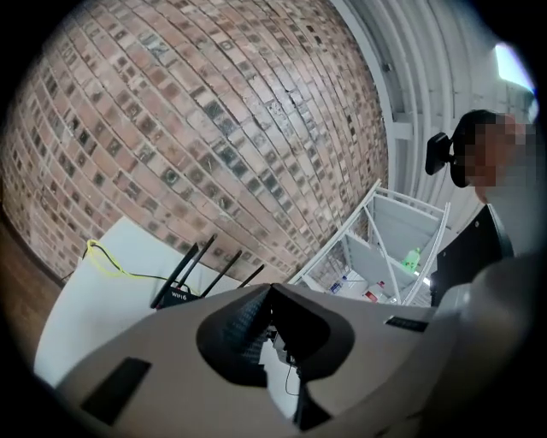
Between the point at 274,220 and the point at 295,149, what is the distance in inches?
13.12

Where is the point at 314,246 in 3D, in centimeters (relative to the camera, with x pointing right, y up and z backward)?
(29.7, -20.9, -87.4)

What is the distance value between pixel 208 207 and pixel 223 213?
6.3 centimetres

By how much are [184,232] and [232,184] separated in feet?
0.842

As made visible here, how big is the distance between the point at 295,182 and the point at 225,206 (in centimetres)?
32.7

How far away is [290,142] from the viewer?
488 mm

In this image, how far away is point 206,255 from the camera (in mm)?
509

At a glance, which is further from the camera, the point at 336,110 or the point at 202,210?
the point at 336,110

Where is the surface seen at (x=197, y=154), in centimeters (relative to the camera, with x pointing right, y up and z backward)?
(-24.4, 20.2, -35.5)

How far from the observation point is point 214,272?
1.764 ft

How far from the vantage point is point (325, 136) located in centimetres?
55.5

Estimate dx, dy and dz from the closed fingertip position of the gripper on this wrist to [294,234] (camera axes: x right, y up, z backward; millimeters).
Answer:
(113, -46, -606)

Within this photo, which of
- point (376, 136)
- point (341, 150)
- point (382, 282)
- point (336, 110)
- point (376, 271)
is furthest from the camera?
point (376, 271)

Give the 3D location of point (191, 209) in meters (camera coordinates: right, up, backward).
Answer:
(-0.291, 0.029, -0.412)

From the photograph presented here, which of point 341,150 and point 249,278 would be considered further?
point 341,150

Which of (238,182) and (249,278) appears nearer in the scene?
(249,278)

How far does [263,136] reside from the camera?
43.1 centimetres

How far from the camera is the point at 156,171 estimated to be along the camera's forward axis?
0.312m

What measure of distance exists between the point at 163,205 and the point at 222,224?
22.6 centimetres

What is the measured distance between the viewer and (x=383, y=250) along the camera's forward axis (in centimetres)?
62.4

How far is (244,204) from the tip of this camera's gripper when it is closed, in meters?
0.426

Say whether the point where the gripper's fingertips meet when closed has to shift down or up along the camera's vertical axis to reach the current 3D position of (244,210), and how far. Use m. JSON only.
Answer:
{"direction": "up", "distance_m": 0.080}

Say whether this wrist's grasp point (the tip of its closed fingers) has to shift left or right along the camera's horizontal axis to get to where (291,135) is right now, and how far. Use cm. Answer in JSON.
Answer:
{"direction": "right", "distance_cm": 7.0}

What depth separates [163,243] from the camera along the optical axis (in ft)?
1.302

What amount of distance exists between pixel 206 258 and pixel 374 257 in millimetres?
1038

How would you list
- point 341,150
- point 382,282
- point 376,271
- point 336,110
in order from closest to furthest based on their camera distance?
point 336,110, point 341,150, point 382,282, point 376,271

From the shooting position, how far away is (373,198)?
0.946 metres
